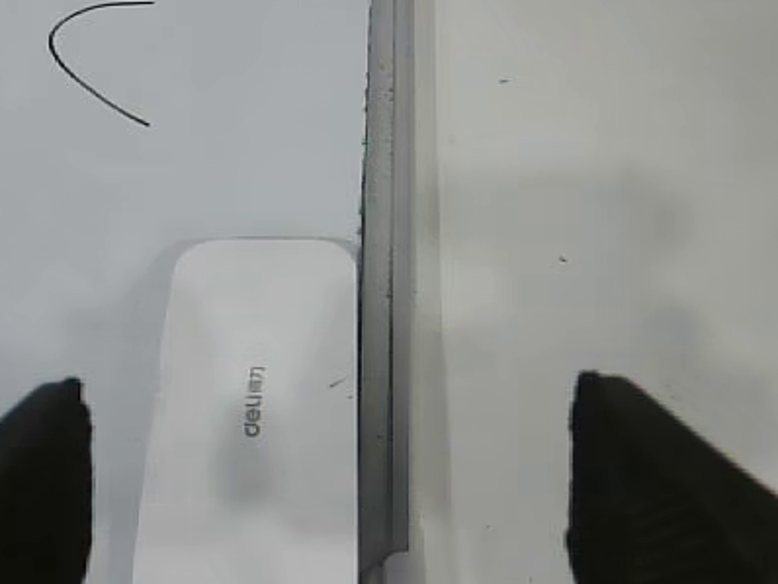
Determine the left-right offset of the eraser @ [255, 440] from the fingertips. Give it in m. Format: JSON Positive means left. Answer: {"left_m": 0.018}
Work out how far the eraser @ [255, 440] is from the camera's viewpoint. Give it in m. Format: JSON Answer: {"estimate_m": 0.273}
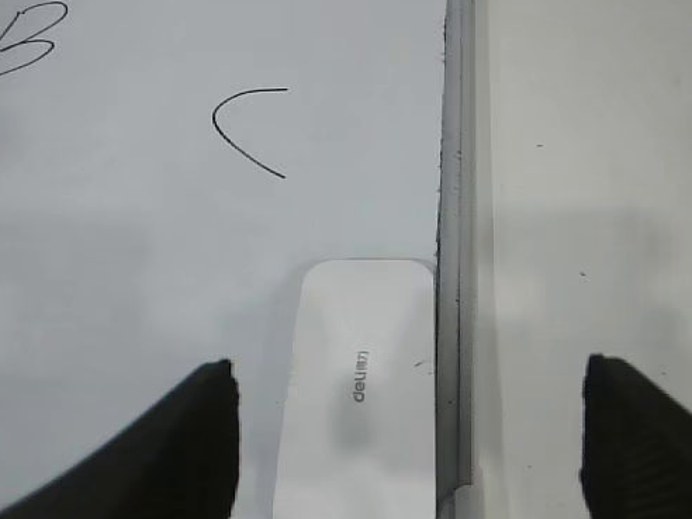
Determine the left-right offset of the white eraser @ [357, 407] from the fingertips. Give it in m. Format: JSON Positive means left. Answer: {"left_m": 0.017}
Work out how far the white eraser @ [357, 407] is from the camera's viewpoint. Give it in m. Format: JSON Answer: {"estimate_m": 0.272}
